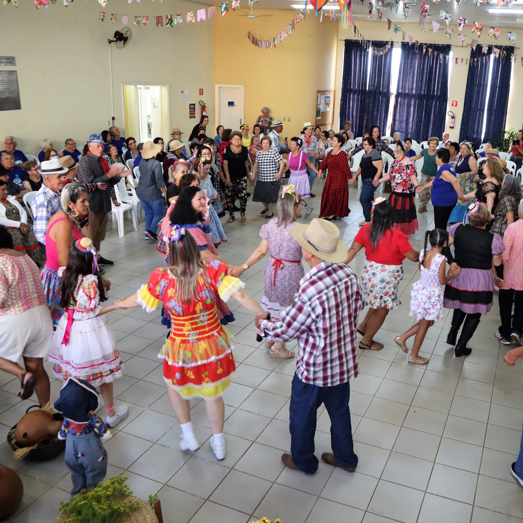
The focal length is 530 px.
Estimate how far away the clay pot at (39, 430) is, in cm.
328.9
